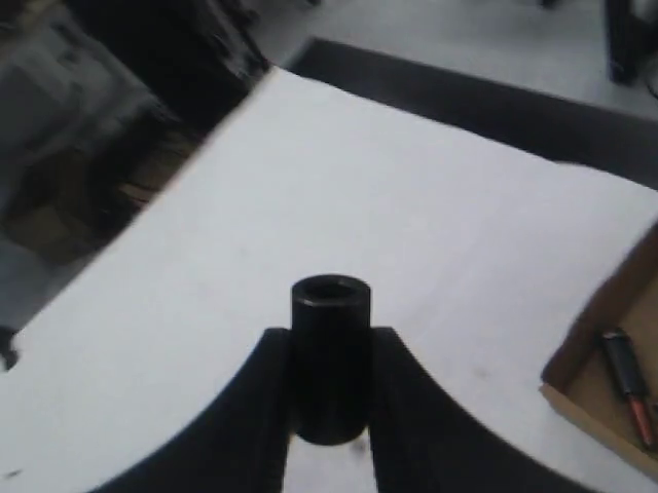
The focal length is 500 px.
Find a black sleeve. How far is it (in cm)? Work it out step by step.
Pixel: (329, 309)
Endpoints: (330, 274), (330, 445)
Span in pixels = 445 - 274 = 171 px
Real span ≈ 3.6 cm
Distance = focal length · real span / span in pixels = 500 · 3.6 / 171 = 10.5 cm
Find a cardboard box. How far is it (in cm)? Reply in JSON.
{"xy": [588, 388], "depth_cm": 31.7}
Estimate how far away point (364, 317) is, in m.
0.11
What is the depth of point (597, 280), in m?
0.35
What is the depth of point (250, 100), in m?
0.66
